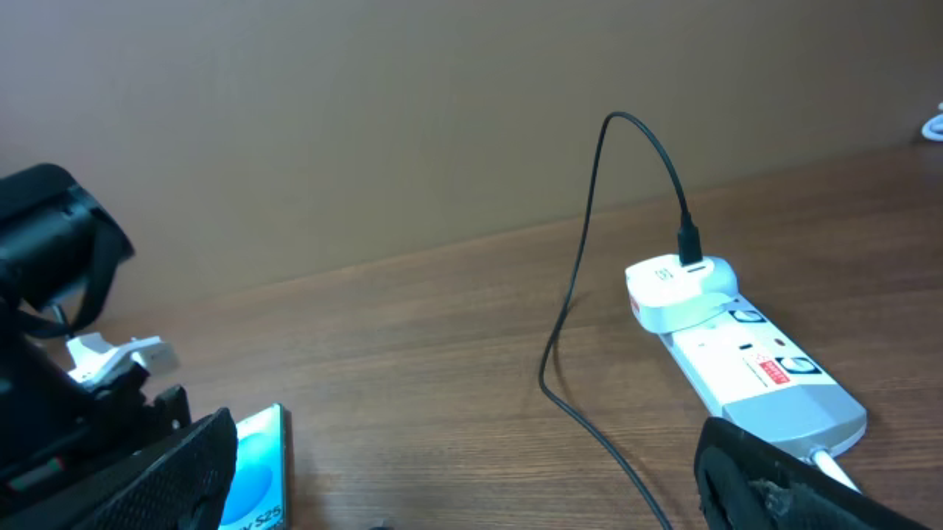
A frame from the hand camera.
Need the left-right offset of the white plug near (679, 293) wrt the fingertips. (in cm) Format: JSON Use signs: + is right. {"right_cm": 14.0}
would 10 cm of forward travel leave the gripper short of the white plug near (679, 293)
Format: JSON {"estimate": true}
